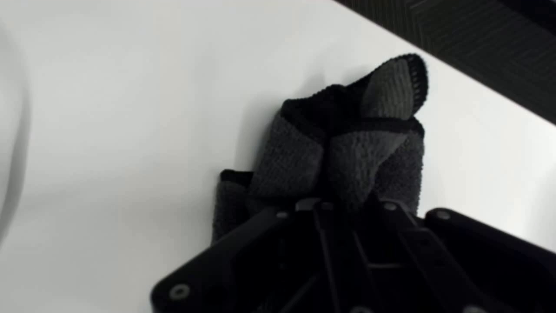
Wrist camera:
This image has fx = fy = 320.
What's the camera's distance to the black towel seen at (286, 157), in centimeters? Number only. 15.1
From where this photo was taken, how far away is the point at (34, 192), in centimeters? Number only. 16.2
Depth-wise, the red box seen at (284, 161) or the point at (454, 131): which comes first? Red box not visible.
